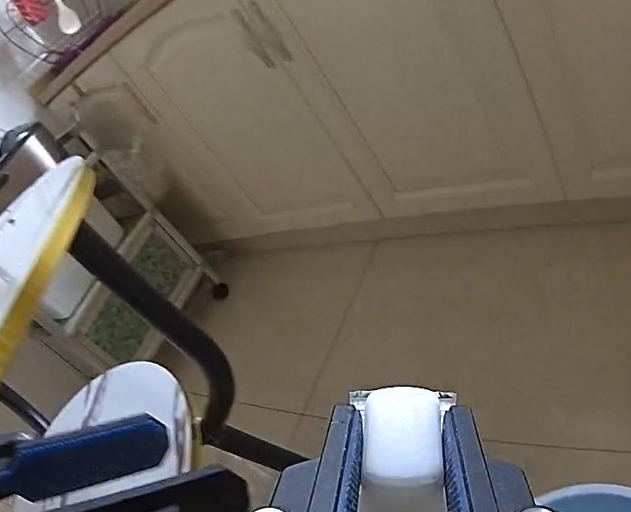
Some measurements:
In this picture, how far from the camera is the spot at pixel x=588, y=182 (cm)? It's about 87.1 cm away.
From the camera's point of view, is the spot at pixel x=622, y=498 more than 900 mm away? nope
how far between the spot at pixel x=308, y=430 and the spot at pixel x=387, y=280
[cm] approx 39.0 cm
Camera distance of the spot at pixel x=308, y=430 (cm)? Looks like 101.5 cm.
